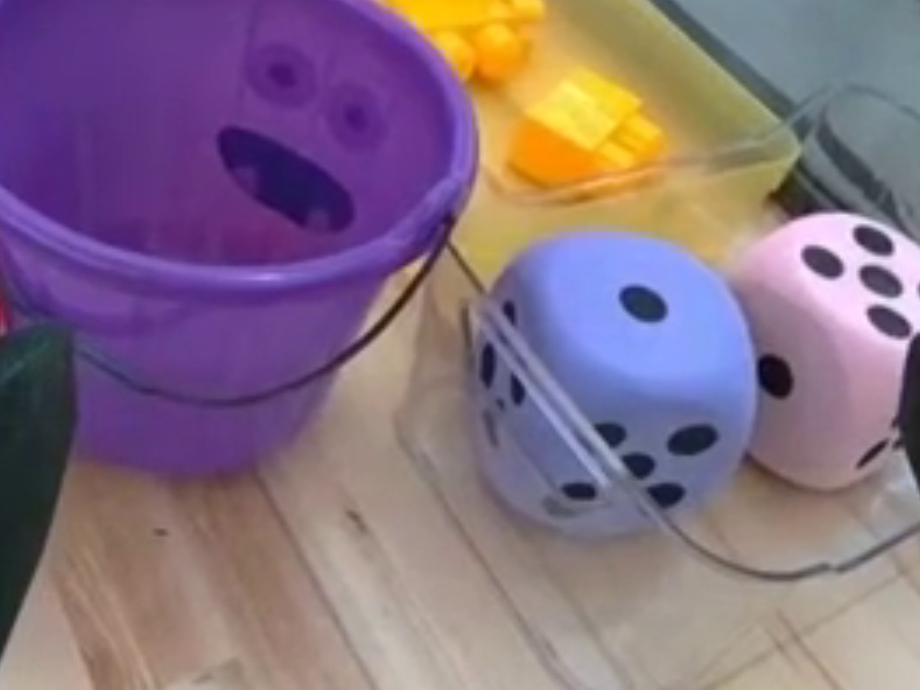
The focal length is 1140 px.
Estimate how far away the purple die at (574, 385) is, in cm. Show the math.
Real size ≈ 9.0 cm
Endpoints: (477, 385), (750, 385)
Size in the image = 750 − 477 = 273 px
Distance from the camera = focal length × real size / size in the image = 1140 × 9.0 / 273 = 37.6 cm
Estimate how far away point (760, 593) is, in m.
0.31
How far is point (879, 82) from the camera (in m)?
2.55
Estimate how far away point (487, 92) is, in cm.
61.2
